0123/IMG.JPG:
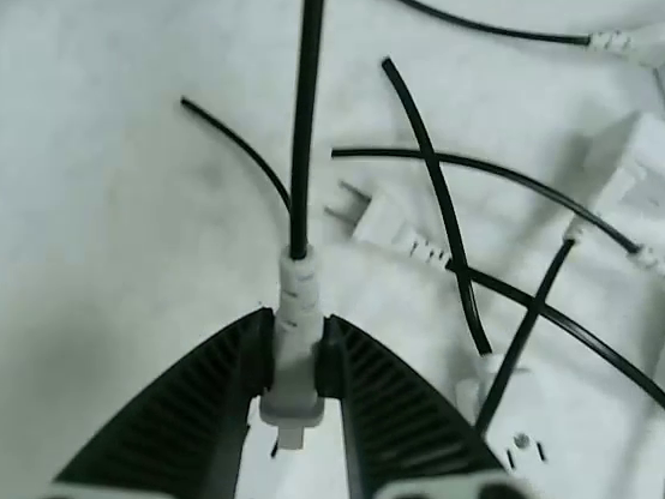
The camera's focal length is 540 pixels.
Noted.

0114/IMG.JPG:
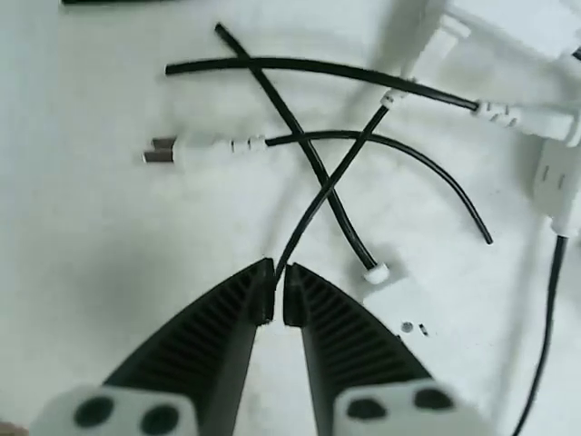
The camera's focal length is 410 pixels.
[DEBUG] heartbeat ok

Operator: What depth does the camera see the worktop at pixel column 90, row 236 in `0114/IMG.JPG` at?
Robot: The worktop at pixel column 90, row 236 in `0114/IMG.JPG` sits about 21.4 cm away.
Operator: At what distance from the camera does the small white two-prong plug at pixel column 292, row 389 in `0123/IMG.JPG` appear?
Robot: Depth: 12.7 cm.
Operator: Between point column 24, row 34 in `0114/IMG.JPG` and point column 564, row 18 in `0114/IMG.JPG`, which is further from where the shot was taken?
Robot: Looks like point column 24, row 34 in `0114/IMG.JPG`.
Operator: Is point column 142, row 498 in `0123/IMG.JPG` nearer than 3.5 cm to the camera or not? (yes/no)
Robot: No
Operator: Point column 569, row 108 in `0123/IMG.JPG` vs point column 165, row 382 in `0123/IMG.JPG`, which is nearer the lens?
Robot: I'd say point column 165, row 382 in `0123/IMG.JPG`.
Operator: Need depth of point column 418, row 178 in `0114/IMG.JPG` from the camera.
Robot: That's 19.5 cm.
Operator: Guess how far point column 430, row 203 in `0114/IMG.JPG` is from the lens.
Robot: 19.8 cm or so.
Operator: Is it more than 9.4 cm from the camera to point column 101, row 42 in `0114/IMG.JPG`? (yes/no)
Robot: Yes
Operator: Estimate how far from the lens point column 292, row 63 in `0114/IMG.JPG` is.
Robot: Its depth is about 17.7 cm.
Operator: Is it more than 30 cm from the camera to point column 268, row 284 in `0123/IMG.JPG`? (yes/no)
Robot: No
